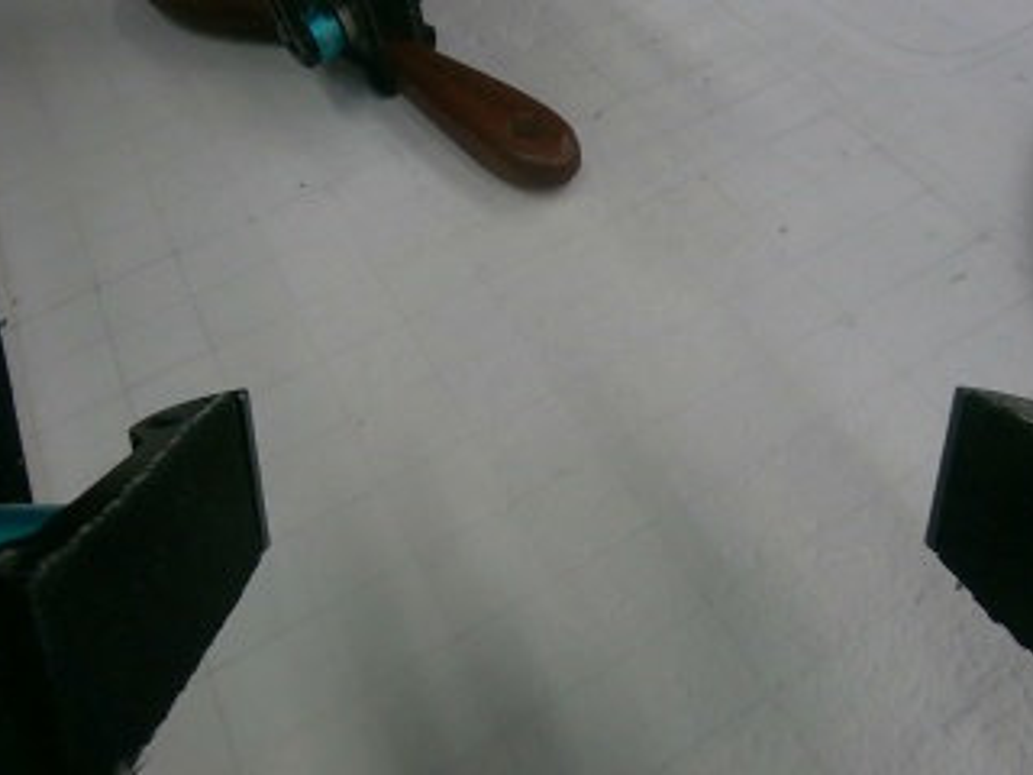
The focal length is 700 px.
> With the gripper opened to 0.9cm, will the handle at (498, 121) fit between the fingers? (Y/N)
N
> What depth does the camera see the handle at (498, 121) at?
20.0cm
